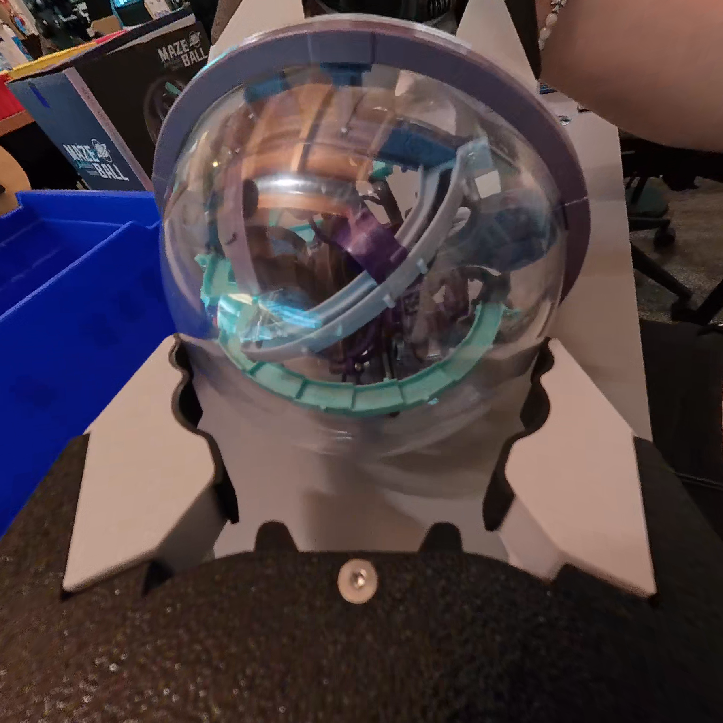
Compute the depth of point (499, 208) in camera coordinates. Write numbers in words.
Eighty-seven millimetres.
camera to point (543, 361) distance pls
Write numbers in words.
One hundred ten millimetres.
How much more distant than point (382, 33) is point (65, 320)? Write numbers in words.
One hundred thirteen millimetres.
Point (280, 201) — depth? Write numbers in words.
Eighty-five millimetres.
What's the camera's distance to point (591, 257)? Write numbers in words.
Two hundred forty-seven millimetres.
